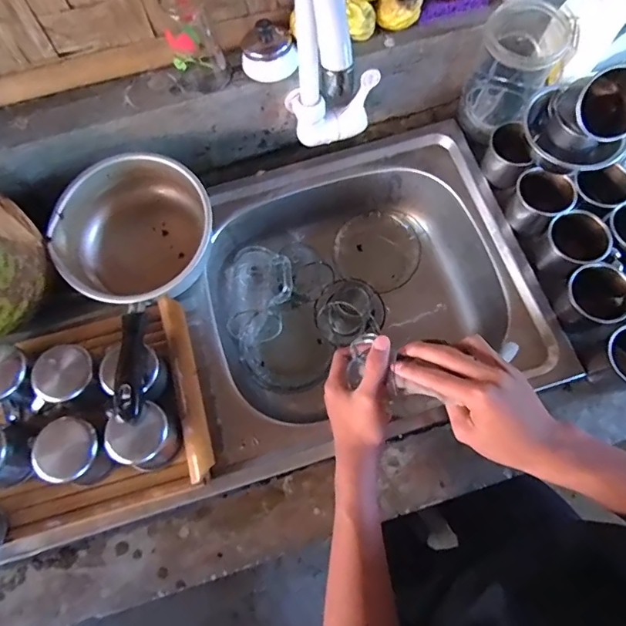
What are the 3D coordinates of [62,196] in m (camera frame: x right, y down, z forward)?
(-0.311, -0.145, 0.561)

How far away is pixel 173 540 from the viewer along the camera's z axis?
1.657 feet

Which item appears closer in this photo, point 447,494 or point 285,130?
point 447,494

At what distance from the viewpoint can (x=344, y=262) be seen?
2.408 ft

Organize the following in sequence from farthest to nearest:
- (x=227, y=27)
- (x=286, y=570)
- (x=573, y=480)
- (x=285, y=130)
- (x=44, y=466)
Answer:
(x=286, y=570) → (x=285, y=130) → (x=227, y=27) → (x=44, y=466) → (x=573, y=480)

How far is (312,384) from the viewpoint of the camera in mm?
656

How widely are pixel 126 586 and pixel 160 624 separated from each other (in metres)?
0.914

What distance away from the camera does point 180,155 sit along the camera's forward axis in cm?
62.2

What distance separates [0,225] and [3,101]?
19.0cm

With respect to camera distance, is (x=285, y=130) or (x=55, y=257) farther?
(x=285, y=130)

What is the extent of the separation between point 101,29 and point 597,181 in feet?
2.108

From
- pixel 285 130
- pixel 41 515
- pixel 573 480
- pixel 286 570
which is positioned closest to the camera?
pixel 573 480

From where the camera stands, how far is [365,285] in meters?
0.717

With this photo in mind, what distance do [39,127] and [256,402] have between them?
0.443 metres

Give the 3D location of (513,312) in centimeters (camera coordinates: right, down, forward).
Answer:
(25.9, 0.0, 58.1)

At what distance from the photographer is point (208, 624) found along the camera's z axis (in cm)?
121.4

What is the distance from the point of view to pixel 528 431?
0.404 metres

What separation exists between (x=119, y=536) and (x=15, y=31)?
0.586 m

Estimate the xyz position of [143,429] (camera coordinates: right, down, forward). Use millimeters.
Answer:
(-177, 121, 470)

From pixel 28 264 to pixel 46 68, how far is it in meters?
0.250

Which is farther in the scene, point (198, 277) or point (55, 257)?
point (198, 277)

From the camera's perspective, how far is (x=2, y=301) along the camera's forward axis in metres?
0.491

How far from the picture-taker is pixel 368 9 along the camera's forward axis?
55.3cm
